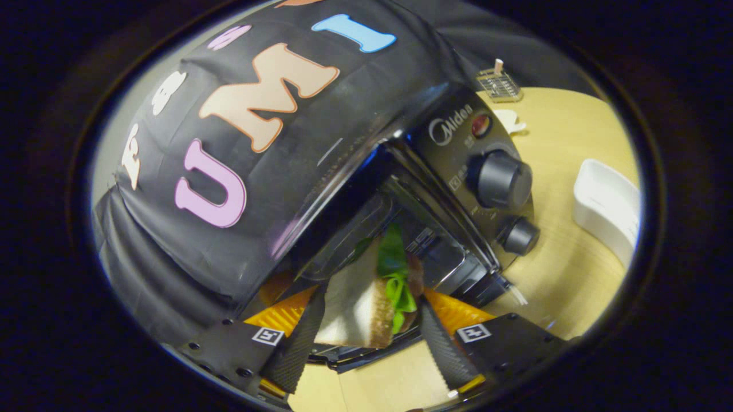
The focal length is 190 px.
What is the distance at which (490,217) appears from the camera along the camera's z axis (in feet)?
0.301

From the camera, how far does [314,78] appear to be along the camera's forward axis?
1.225ft

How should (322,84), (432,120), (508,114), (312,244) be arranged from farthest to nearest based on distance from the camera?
(322,84) > (508,114) > (312,244) > (432,120)

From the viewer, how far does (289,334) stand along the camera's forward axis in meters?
0.068

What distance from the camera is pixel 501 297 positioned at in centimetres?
13.0

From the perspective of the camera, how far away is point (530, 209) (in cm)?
10.3

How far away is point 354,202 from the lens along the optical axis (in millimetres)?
81

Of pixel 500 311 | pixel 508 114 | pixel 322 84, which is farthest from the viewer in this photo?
pixel 322 84

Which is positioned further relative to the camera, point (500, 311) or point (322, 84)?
point (322, 84)

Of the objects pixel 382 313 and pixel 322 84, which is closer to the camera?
pixel 382 313

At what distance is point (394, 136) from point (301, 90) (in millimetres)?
512

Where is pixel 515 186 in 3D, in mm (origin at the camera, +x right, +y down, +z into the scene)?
(64, -13, 64)

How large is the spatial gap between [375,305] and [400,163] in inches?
3.54

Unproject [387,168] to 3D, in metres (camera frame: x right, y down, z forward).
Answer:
(0.007, -0.021, 0.075)

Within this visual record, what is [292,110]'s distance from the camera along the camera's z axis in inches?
15.60

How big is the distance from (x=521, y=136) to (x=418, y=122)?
1.023ft

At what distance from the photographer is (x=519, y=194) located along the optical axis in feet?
0.222

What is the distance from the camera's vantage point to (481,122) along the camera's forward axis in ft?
0.220

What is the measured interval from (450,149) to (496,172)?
0.081ft

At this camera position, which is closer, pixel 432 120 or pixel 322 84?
pixel 432 120

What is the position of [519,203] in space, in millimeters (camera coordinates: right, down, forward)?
(73, -5, 71)

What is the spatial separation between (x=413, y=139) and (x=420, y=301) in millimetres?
113
